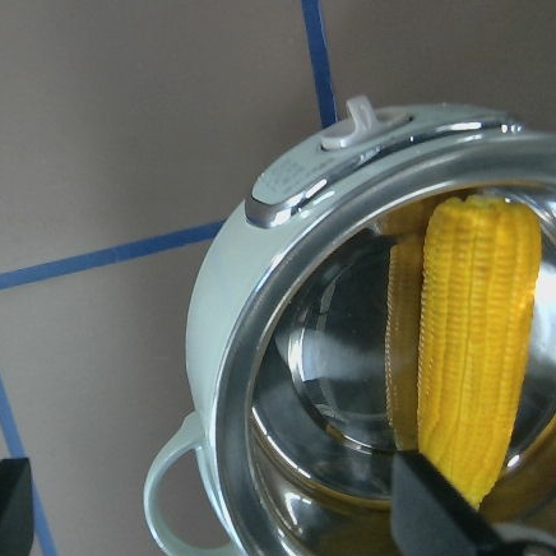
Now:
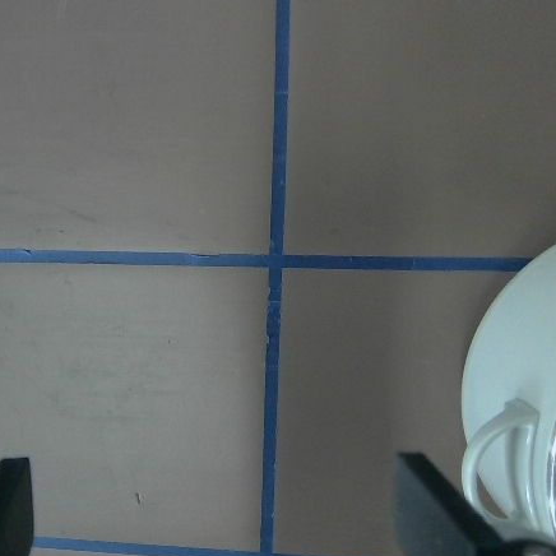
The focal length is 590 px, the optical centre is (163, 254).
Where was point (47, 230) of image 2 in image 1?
out of view
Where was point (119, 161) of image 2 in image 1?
out of view
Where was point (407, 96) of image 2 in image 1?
[47, 62]
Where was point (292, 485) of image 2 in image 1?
[67, 524]
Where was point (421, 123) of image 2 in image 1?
[73, 90]
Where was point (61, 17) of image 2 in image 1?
out of view
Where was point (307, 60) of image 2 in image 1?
out of view
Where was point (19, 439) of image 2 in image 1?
out of view
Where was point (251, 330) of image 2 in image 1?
out of view
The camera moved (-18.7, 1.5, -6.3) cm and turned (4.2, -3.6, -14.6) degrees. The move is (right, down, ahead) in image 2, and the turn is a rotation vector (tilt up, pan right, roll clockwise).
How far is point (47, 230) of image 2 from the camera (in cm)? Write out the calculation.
Match in image 1: out of view, so can't triangulate
Depth by eye: about 44.8 cm
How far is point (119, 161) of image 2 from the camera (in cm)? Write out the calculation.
Match in image 1: out of view, so can't triangulate
Depth by eye: about 43.5 cm
